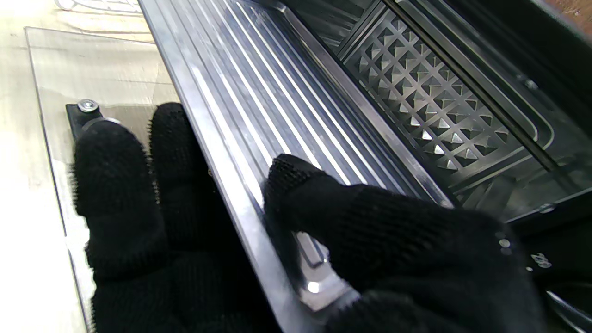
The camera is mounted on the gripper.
Question: Please report the distance between the lens and the spot at pixel (525, 248).
A) 16.4 cm B) 11.2 cm
Answer: B

Question: What's the depth of the spot at pixel (177, 114) in this frame?
A) 10.4 cm B) 21.6 cm C) 2.4 cm D) 5.0 cm
Answer: A

Question: I need to know if the spot at pixel (149, 240) is closer than 15 cm to the camera.
A) No B) Yes
Answer: B

Question: distance camera the spot at pixel (110, 271)
A) 12.5 cm B) 6.7 cm
Answer: B

Question: Camera distance of the spot at pixel (57, 211)?
A) 13.9 cm B) 8.2 cm C) 23.6 cm
Answer: A

Question: Depth to the spot at pixel (269, 206), please.
A) 26.9 cm B) 44.2 cm C) 10.0 cm D) 16.4 cm
Answer: C

Question: What's the camera depth reading for the spot at pixel (198, 251)?
A) 8.3 cm B) 1.9 cm C) 17.2 cm D) 4.0 cm
Answer: A

Question: Can you measure the spot at pixel (525, 248) to the spot at pixel (269, 206)?
A) 22.2 cm B) 11.7 cm
Answer: B

